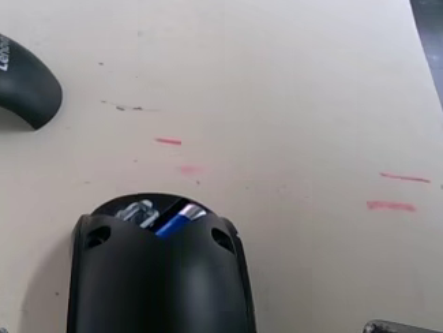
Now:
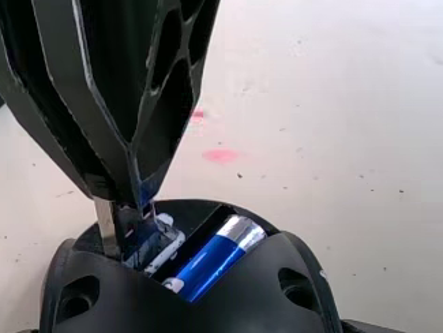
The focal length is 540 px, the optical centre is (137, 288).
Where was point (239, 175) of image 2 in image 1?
[197, 182]
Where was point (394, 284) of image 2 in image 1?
[287, 253]
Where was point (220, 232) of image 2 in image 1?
[180, 212]
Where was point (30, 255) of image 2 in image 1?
[62, 220]
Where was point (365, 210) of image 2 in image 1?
[277, 210]
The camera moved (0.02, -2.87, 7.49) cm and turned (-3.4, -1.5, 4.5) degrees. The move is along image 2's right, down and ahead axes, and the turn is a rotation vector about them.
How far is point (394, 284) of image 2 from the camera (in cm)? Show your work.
Match in image 1: (287, 253)
Lens distortion: small
With the camera's turn undone = (287, 253) rotated by (3.4, 1.5, -4.5) degrees = (299, 208)
Shift in x = 299 - 394 = -95 px
Pixels from centre = 299 - 137 = 162 px
Depth = (focal length · move right - pixels from centre · move ahead) / shift = (540 · 0.02 - 162 · 7.49) / (-95) = (10.8 - 1213.38) / (-95) = -1202.58 / (-95) = 12.7 cm
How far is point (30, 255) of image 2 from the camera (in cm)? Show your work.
Match in image 1: (62, 220)
Lens distortion: small
With the camera's turn undone = (62, 220) rotated by (3.4, 1.5, -4.5) degrees = (69, 193)
Shift in y = 193 - 255 = -62 px
Pixels from centre = 193 - 288 = -95 px
Depth = (focal length · move down - pixels from centre · move ahead) / shift = (540 · (-2.87) - (-95) · 7.49) / (-62) = (-1549.8 - (-711.55)) / (-62) = -838.25 / (-62) = 13.5 cm
